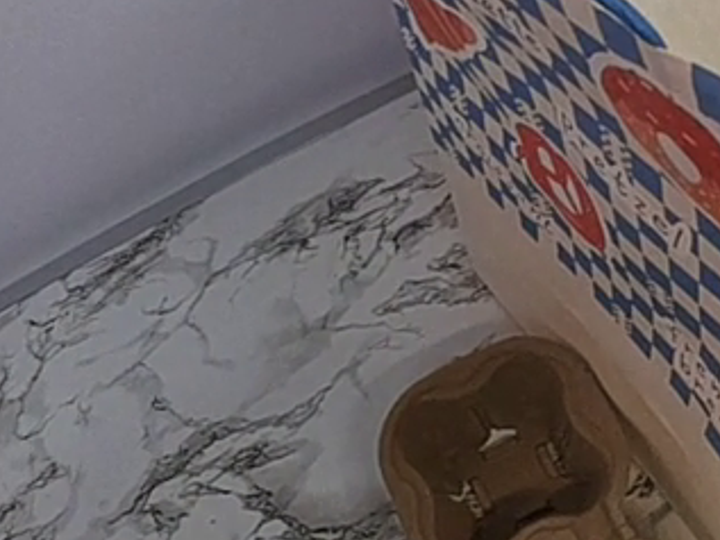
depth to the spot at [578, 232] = 211mm.
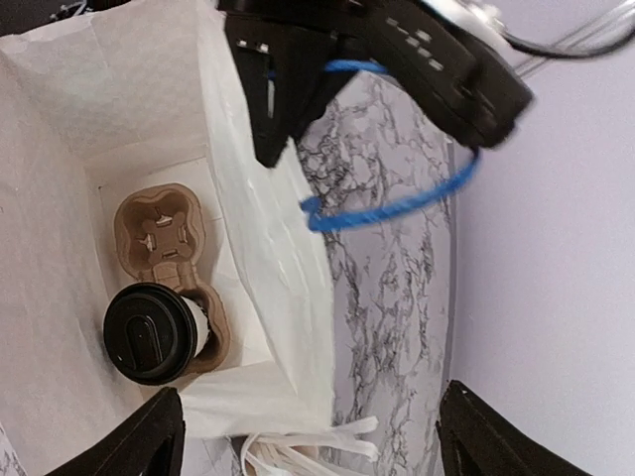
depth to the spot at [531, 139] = 589mm.
